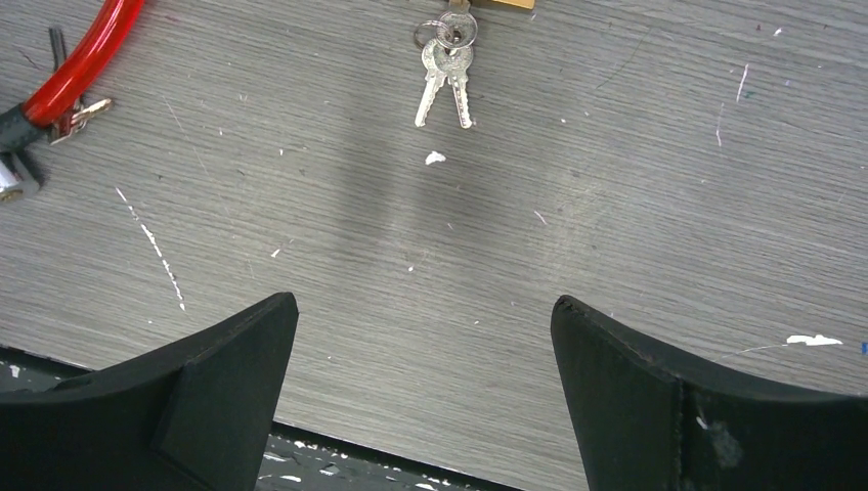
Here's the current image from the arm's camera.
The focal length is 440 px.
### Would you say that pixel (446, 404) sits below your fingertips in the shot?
yes

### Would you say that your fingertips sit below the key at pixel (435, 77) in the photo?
yes

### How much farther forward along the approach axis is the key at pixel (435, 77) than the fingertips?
about 12.6 cm

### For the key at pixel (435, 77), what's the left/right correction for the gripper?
0.7 cm right

